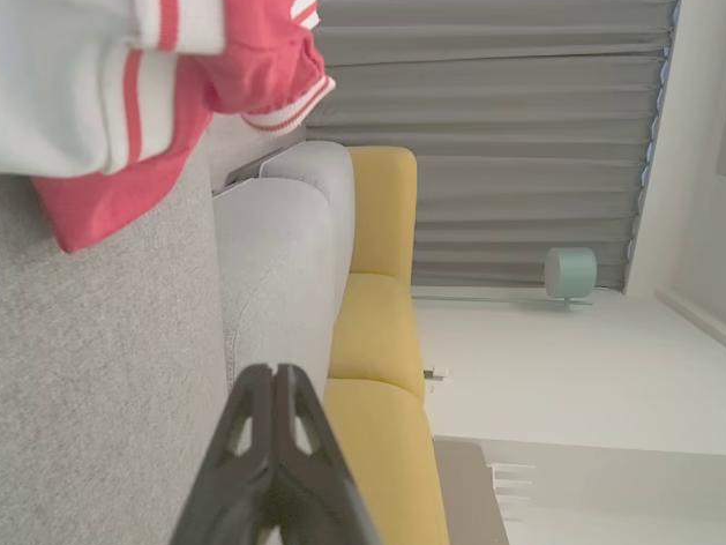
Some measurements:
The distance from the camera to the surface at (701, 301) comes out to 3.67 m.
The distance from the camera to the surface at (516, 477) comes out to 2.08 m.
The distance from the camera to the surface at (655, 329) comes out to 3.32 m.
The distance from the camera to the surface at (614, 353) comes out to 2.96 m.
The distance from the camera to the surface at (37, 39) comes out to 0.10 m.
